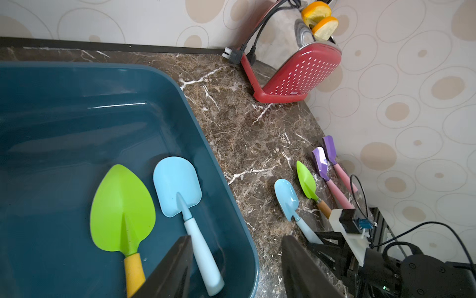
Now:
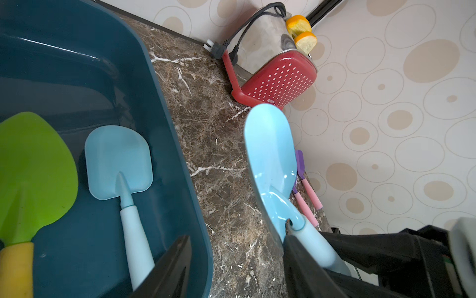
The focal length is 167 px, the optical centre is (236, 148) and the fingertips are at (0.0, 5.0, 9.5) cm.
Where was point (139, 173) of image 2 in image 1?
[191, 190]
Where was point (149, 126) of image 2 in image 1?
[192, 152]
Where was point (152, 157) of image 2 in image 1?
[198, 176]
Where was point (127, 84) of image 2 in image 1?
[170, 118]
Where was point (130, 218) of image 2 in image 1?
[191, 228]
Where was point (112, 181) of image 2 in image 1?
[174, 201]
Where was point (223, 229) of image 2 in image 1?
[262, 225]
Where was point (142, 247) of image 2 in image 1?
[203, 248]
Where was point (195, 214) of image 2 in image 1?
[237, 218]
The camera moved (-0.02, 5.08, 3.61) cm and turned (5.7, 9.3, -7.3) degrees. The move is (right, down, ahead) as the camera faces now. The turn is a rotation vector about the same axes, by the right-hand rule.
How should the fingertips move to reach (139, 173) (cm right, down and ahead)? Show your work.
Match in image 1: (191, 190)
Lens distortion: small
With the camera's turn undone = (191, 190) rotated by (-5.7, -9.3, 7.3) degrees = (152, 203)
Disparity in y = 203 − 173 = 30 px
Pixels from centre = 203 − 148 = 55 px
Depth = (focal length × move down − pixels from centre × move ahead) ÷ disparity = (167 × 5.08 − 55 × 3.61) ÷ 30 = (848.36 − 198.55) ÷ 30 = 649.81 ÷ 30 = 21.7 cm
Right of the camera ≈ -12.6 cm
Down from the camera ≈ 3.0 cm
Offset = (right, down, depth) − fingertips = (-12.6, 3.0, 21.7) − (0.0, 5.0, 9.5) = (-12.6, -2.0, 12.2) cm
Would closing now pinch that exact spot? no
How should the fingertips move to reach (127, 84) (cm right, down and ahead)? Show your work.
Match in image 1: (170, 118)
Lens distortion: small
With the camera's turn undone = (170, 118) rotated by (-5.7, -9.3, 7.3) degrees = (141, 123)
Disparity in y = 123 − 84 = 39 px
Pixels from centre = 123 − 148 = -25 px
Depth = (focal length × move down − pixels from centre × move ahead) ÷ disparity = (167 × 5.08 − (-25) × 3.61) ÷ 39 = (848.36 − (-90.25)) ÷ 39 = 938.61 ÷ 39 = 24.1 cm
Right of the camera ≈ -15.7 cm
Down from the camera ≈ -8.7 cm
Offset = (right, down, depth) − fingertips = (-15.7, -8.7, 24.1) − (0.0, 5.0, 9.5) = (-15.7, -13.7, 14.6) cm
Would closing now pinch that exact spot? no
